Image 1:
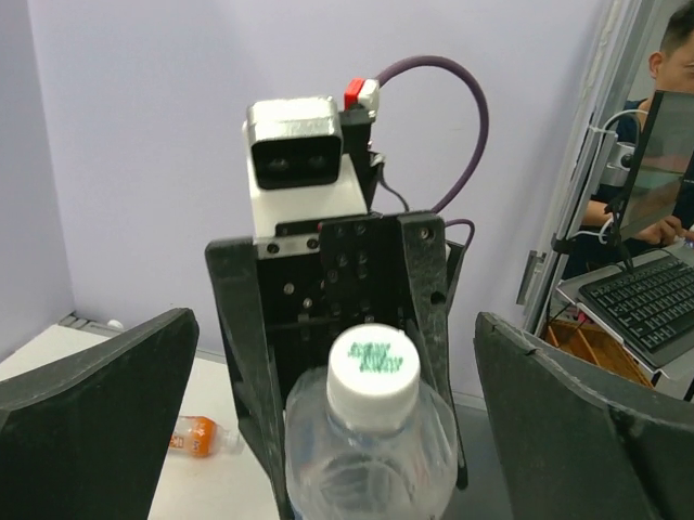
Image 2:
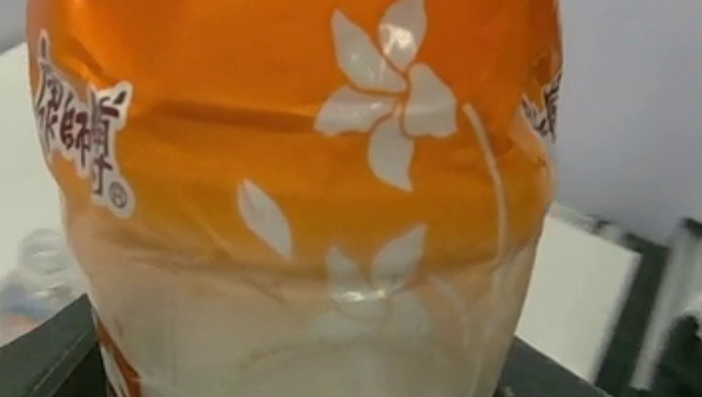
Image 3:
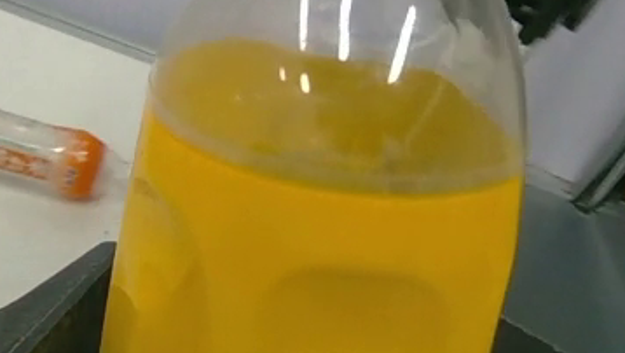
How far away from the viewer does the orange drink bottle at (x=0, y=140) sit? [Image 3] 0.687 m.
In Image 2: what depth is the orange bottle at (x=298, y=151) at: 0.065 m.
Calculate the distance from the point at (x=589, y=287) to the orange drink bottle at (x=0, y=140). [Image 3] 0.641 m.
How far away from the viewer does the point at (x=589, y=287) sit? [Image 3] 0.856 m.
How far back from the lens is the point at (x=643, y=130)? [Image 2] 0.877 m.
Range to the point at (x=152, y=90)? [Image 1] 0.892 m.
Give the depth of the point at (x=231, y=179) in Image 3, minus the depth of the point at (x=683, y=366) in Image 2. -0.522 m.
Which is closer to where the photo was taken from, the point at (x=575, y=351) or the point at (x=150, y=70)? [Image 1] The point at (x=150, y=70).
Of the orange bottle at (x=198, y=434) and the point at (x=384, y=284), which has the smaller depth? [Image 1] The point at (x=384, y=284).
